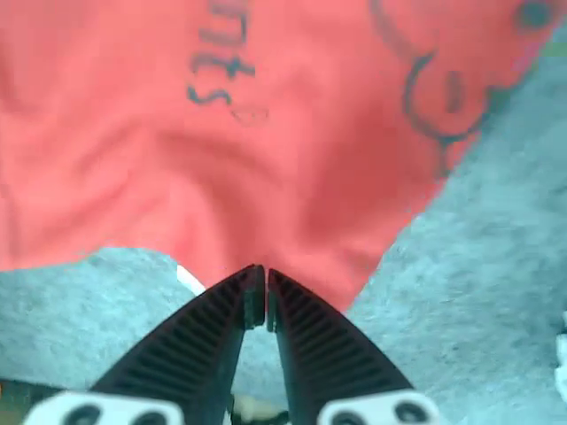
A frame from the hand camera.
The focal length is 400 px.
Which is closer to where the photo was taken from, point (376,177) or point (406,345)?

point (376,177)

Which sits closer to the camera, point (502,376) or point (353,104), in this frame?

point (353,104)

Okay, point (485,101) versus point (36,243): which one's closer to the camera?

point (485,101)

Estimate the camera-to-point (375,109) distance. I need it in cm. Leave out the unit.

13.5

